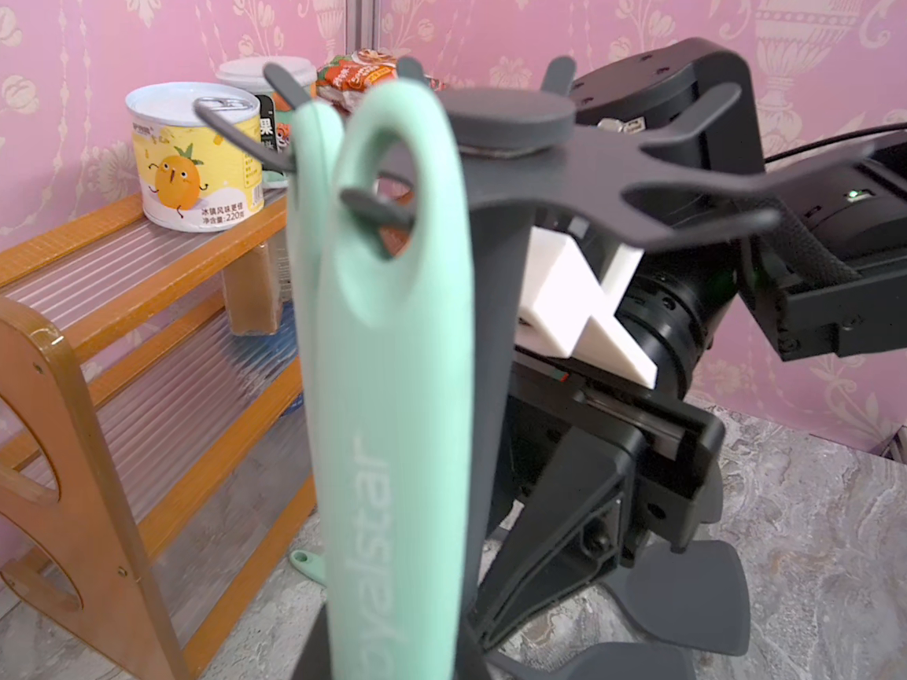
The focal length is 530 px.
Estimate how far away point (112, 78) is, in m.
0.420
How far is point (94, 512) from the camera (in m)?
0.265
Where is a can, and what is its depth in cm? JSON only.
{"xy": [199, 178], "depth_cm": 30.1}
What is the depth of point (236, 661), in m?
0.402
